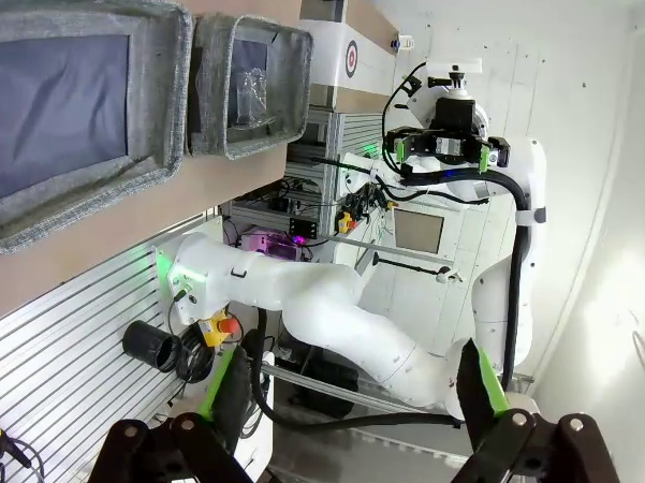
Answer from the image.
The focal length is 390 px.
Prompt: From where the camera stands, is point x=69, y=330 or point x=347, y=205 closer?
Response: point x=69, y=330

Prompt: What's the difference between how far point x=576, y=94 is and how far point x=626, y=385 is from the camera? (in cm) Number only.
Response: 89.7

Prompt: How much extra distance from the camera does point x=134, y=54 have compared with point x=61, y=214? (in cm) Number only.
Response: 9.3

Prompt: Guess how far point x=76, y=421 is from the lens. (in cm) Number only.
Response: 59.1

